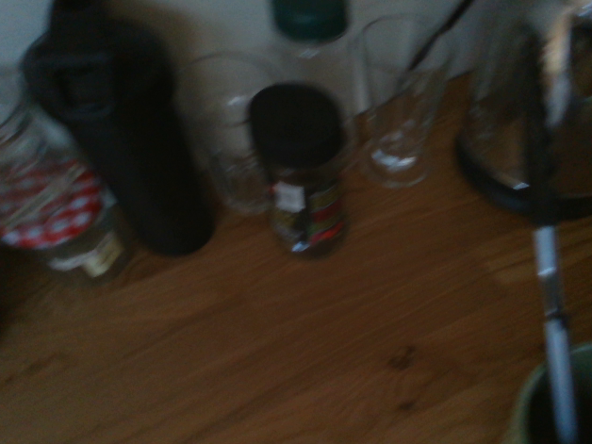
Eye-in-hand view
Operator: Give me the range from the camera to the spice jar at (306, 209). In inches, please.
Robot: Close to 16.1in.
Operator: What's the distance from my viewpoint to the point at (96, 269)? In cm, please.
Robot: Looks like 46.0cm.
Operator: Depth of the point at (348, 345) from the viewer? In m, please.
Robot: The point at (348, 345) sits about 0.449m away.
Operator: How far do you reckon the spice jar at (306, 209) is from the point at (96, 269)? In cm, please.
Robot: Somewhere around 18.1cm.
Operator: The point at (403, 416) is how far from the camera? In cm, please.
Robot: Roughly 41.8cm from the viewpoint.
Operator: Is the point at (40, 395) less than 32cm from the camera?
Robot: nope
